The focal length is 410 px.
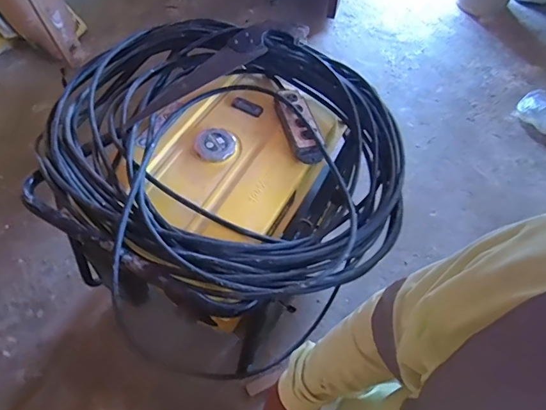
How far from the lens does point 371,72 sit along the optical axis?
2.07 meters

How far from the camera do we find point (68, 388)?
123.4 centimetres

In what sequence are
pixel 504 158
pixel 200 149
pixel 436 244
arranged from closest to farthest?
pixel 200 149 → pixel 436 244 → pixel 504 158

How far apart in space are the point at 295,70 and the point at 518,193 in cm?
106.5

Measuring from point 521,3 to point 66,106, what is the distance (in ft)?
7.39

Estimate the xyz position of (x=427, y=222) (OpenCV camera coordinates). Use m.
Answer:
(0.581, 0.066, 1.566)

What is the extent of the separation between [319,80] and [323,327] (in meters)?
0.81

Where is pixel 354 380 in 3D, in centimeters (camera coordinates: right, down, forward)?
(9.7, 20.7, 49.2)

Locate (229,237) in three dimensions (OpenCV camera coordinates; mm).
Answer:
(-89, 67, 844)

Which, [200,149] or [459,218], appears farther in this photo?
[459,218]

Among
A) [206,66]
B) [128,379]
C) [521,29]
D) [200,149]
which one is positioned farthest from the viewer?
[521,29]

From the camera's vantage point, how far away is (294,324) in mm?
1347

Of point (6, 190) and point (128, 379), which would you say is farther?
point (6, 190)

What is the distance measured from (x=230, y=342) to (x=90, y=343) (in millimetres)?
427

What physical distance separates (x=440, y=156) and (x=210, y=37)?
1.11m

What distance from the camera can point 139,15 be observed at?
2.22 m

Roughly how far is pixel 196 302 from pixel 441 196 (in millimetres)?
1207

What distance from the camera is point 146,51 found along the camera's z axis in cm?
114.5

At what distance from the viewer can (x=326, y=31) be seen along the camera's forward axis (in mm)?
2188

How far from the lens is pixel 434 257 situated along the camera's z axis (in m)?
1.50

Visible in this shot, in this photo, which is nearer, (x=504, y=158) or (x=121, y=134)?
(x=121, y=134)

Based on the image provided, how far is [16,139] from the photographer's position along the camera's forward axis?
1.76 m

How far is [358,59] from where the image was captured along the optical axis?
82.33 inches
